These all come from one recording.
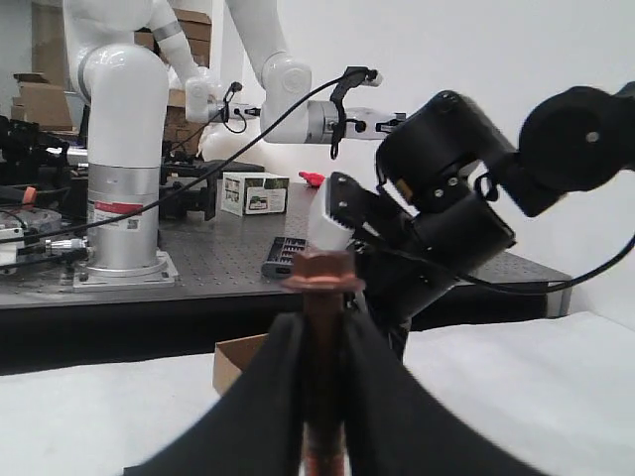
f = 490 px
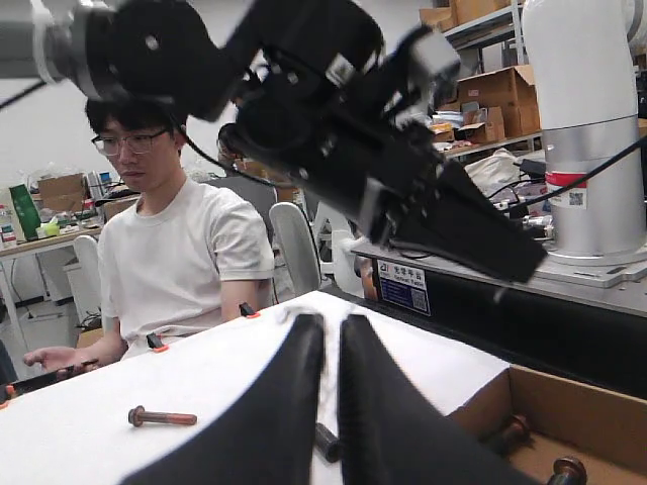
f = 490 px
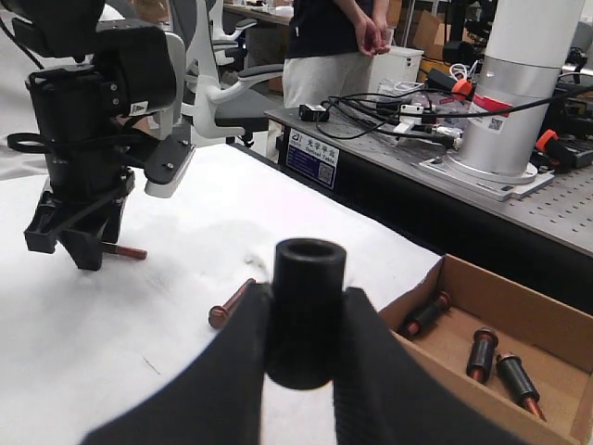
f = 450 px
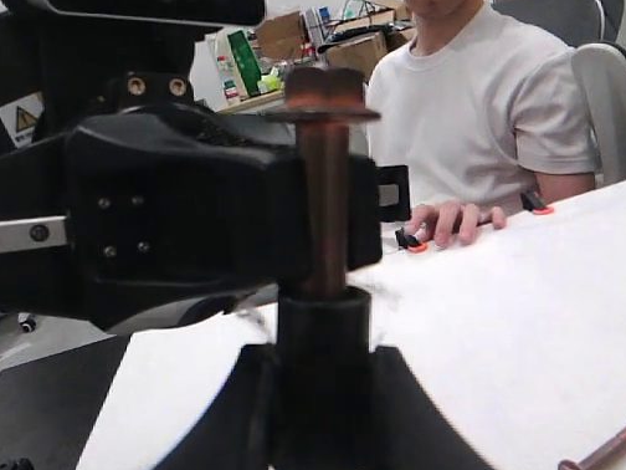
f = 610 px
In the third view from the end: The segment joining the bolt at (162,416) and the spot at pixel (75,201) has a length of 3.352 m.
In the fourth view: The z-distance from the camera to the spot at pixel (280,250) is 0.099 m.
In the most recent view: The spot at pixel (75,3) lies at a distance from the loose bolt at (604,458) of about 0.317 m.
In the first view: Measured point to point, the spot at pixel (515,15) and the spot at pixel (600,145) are 0.847 m apart.
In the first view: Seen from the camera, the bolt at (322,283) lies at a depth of 0.105 m.
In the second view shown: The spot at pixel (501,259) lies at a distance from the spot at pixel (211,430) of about 0.222 m.
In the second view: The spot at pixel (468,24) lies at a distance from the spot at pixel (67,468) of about 4.764 m.
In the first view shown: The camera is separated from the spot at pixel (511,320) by 0.891 m.
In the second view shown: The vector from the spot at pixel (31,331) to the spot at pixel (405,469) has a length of 3.897 m.
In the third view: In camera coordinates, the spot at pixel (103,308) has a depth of 0.394 m.
